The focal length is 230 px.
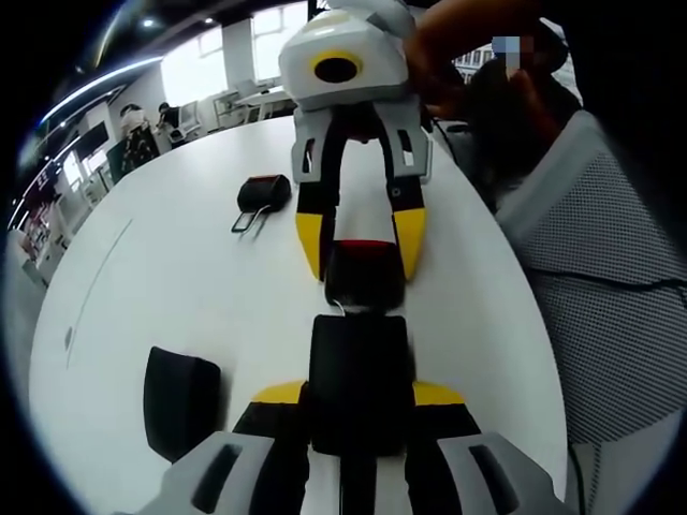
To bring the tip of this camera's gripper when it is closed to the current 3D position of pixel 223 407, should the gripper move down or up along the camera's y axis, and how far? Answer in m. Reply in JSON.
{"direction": "down", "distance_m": 0.025}

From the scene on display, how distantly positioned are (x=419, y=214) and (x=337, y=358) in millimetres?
99

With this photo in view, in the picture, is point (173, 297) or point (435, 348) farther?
point (173, 297)

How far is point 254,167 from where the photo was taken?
11.75 inches

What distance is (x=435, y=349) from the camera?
13.4 cm

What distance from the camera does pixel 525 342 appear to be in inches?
5.13

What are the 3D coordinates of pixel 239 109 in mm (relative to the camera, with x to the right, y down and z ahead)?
(-2159, -3106, 3024)

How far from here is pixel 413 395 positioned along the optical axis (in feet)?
0.29

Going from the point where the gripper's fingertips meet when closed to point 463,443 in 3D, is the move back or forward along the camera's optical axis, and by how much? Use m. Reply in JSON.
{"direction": "back", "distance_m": 0.062}

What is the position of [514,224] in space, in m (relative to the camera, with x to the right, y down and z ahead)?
(0.182, -0.058, 0.209)

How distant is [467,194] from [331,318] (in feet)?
0.76

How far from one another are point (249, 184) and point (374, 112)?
149mm

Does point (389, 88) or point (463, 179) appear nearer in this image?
point (389, 88)

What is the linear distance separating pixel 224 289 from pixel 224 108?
4.83 meters

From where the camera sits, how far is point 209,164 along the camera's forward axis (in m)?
0.34

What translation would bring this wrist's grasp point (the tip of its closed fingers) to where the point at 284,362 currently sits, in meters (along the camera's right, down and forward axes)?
(-0.047, -0.004, 0.015)

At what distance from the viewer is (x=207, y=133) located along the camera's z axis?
3.09m

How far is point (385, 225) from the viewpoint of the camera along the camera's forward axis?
204 mm

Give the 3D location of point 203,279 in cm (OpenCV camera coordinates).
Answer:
(-13.4, 0.4, 17.0)

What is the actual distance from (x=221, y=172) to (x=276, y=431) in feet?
1.26

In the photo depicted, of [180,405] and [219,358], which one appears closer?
[180,405]

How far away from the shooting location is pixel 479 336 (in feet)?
0.45

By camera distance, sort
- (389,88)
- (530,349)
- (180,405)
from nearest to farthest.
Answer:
(180,405), (389,88), (530,349)

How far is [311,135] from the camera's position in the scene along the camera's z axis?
0.14 m

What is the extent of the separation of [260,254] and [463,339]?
0.569ft

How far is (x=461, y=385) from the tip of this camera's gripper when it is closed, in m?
0.06

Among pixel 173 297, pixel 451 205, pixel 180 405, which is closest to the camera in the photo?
pixel 180 405
